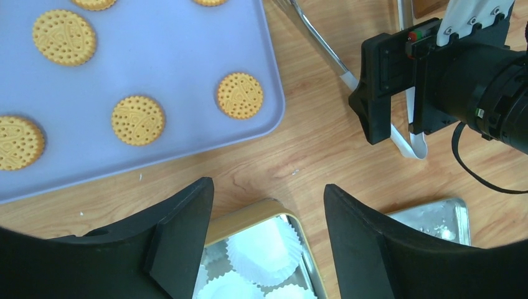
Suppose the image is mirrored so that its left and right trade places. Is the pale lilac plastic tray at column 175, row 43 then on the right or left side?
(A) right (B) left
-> A
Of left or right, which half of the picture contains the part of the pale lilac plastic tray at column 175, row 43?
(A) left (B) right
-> A
